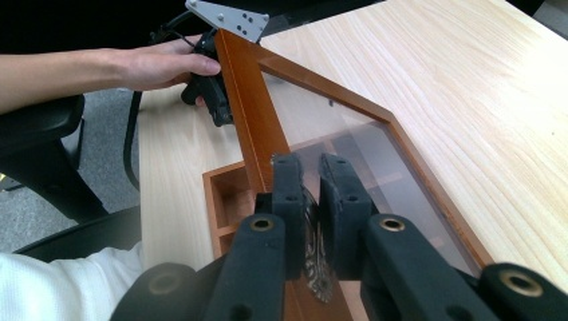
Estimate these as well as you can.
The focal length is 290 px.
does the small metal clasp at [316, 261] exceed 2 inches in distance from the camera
Yes
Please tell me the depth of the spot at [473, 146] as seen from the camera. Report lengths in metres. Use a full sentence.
The camera is separated from the spot at [473, 146] by 0.331 metres.
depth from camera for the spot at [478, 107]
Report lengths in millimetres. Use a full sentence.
The camera is separated from the spot at [478, 107] by 359 millimetres.
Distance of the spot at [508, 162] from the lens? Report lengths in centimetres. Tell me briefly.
The depth of the spot at [508, 162] is 31.5 centimetres.
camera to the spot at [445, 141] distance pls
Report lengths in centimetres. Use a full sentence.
From where the picture was taken, the spot at [445, 141] is about 33.9 centimetres away.
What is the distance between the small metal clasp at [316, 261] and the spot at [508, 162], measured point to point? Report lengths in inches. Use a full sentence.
In the real scene, the small metal clasp at [316, 261] and the spot at [508, 162] are separated by 12.6 inches, point to point.
